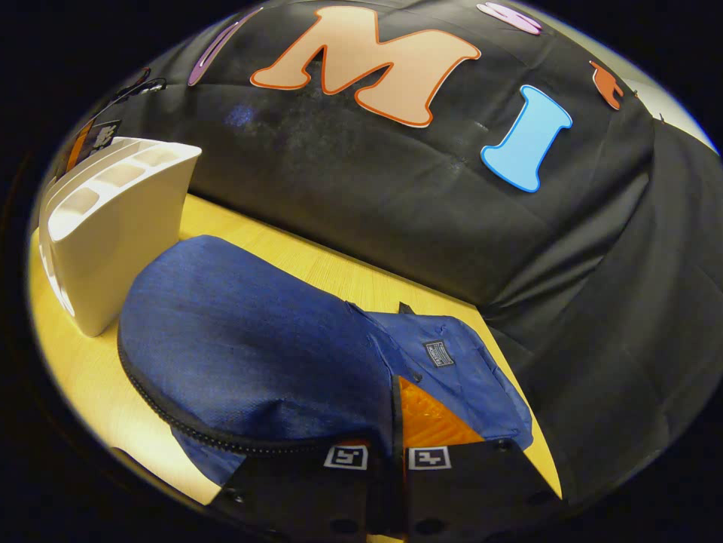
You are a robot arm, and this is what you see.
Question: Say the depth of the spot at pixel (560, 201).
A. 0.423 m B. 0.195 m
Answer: A

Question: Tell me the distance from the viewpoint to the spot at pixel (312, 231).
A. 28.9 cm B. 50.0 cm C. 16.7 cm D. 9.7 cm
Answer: B

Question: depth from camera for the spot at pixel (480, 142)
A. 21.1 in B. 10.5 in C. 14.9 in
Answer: C

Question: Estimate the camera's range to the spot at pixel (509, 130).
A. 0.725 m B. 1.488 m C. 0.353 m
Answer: C

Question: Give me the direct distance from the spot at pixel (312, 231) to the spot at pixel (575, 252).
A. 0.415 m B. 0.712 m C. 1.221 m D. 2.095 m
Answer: B

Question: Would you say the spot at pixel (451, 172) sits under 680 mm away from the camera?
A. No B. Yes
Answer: B

